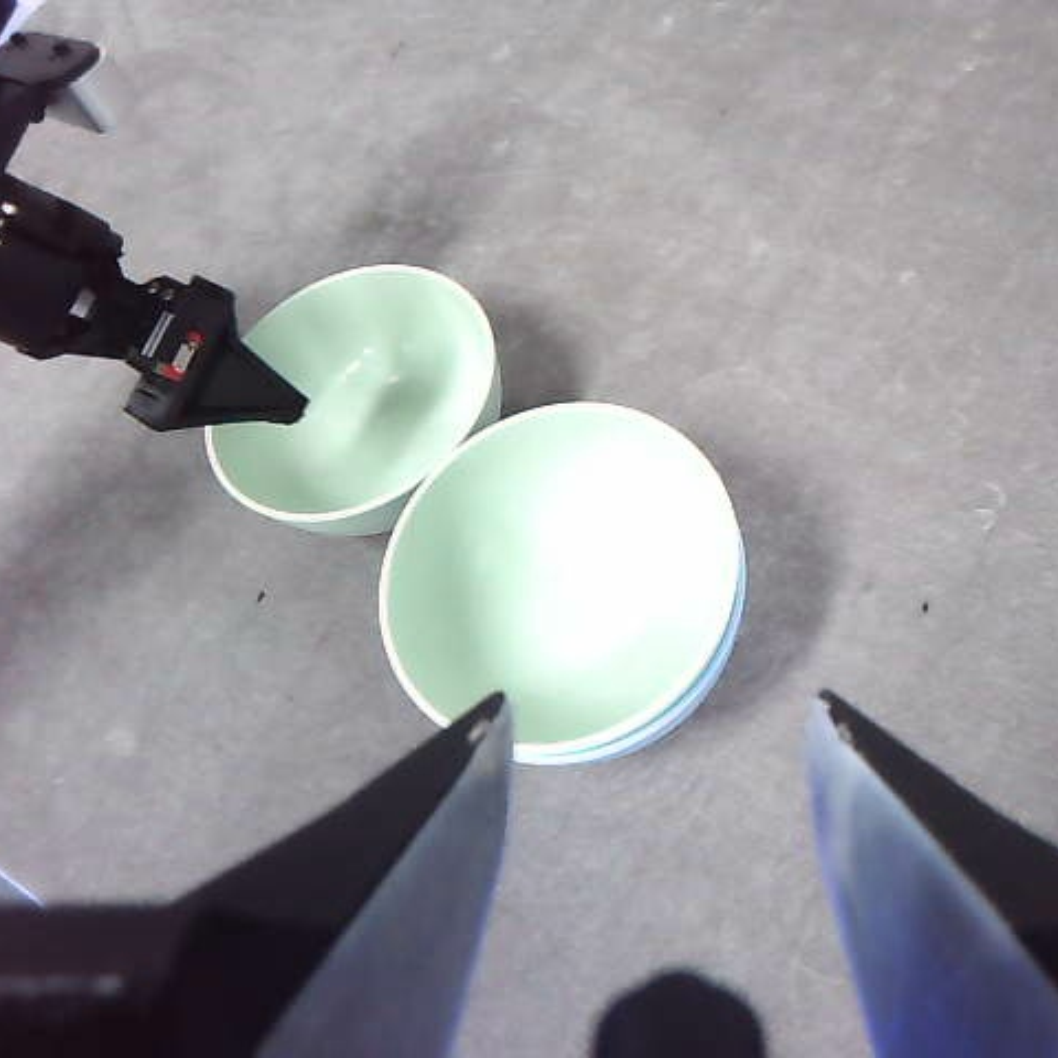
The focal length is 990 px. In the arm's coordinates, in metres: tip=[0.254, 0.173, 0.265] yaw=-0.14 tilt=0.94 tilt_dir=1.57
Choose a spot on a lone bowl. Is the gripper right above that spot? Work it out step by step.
Lone bowl: pixel (371, 397)
Going straight down, the gripper lands at: (788, 976)
Error right in the image ≈ -0.194 m
Error up in the image ≈ 0.270 m
Image right, in the arm's axes = (cos(yaw), sin(yaw)) = (cos(-0.14), sin(-0.14)) = (0.990, -0.140)
Image up, in the arm's axes = (-sin(yaw), cos(yaw)) = (0.140, 0.990)
Move = error right × image right + error up × image up = -0.194 × (0.990, -0.140) + 0.270 × (0.140, 0.990) = (-0.154, 0.294) m
Goal = tip + move = (0.254, 0.173) + (-0.154, 0.294) = (0.100, 0.467) m
Length of the move = √((-0.154)² + 0.294²) = 0.332 m
Lined up (within 0.02 m)? 0.332 ≥ 0.02, so no
